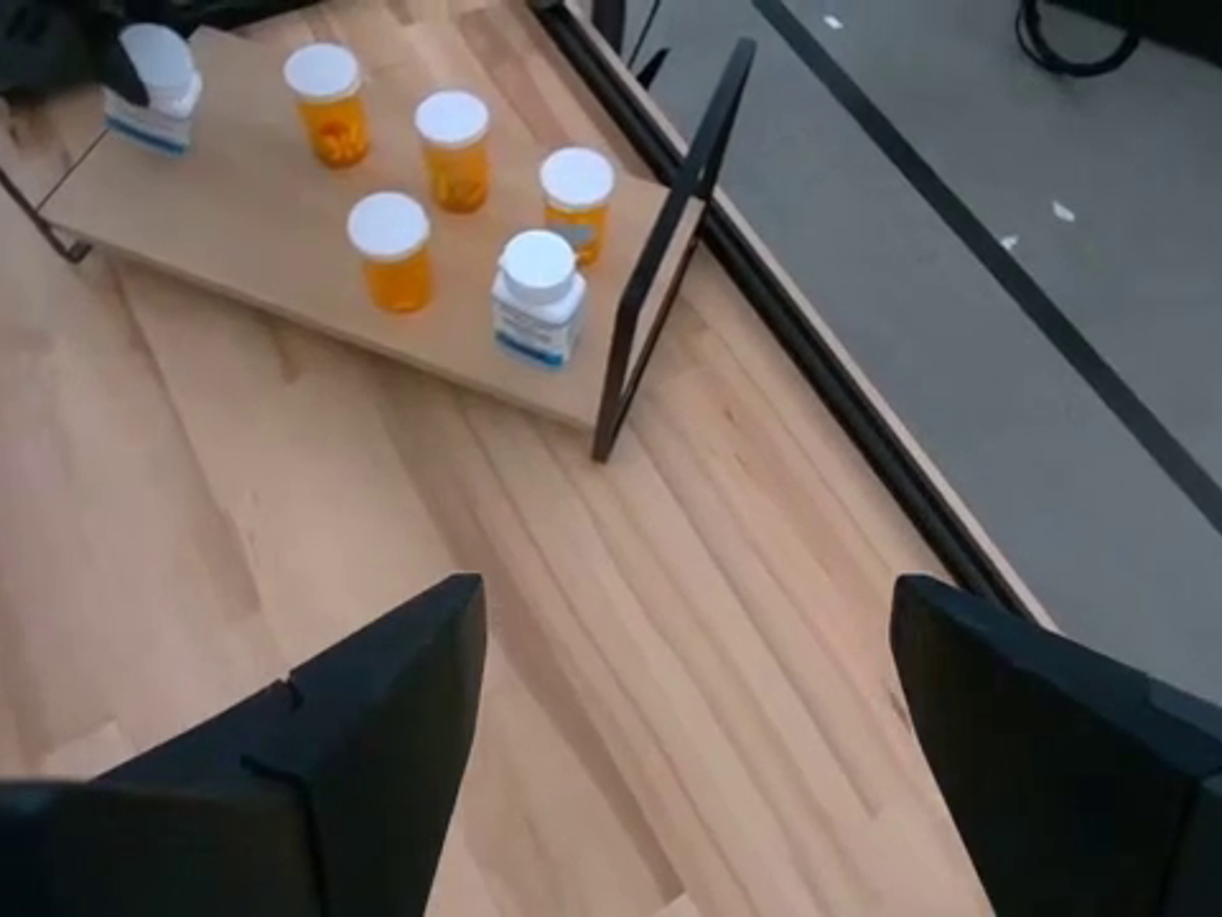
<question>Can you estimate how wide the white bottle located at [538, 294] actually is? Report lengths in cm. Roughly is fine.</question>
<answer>About 5 cm</answer>
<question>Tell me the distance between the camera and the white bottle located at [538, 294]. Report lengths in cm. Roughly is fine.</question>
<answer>About 45 cm</answer>
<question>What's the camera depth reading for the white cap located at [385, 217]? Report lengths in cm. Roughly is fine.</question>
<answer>About 48 cm</answer>
